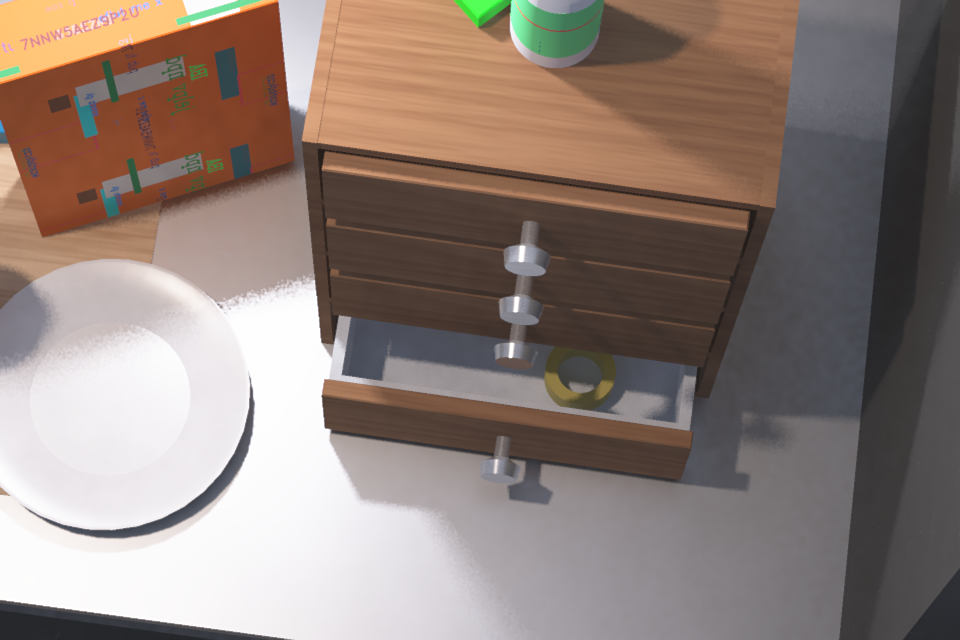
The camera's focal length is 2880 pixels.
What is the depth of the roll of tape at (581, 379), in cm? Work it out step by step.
Real span ≈ 4.8 cm
Endpoints: (544, 374), (613, 384)
Span in pixels = √((613 - 544)² + (384 - 374)²) = 70 px
Depth = focal length · real span / span in pixels = 2880 · 4.8 / 70 = 197.5 cm
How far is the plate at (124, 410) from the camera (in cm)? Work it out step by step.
Real span ≈ 19.0 cm
Endpoints: (124, 527), (125, 259)
Span in pixels = √((125 - 124)² + (527 - 259)²) = 268 px
Depth = focal length · real span / span in pixels = 2880 · 19.0 / 268 = 204.2 cm
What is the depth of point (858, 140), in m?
2.05
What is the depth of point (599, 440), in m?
1.90
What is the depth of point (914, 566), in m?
1.63
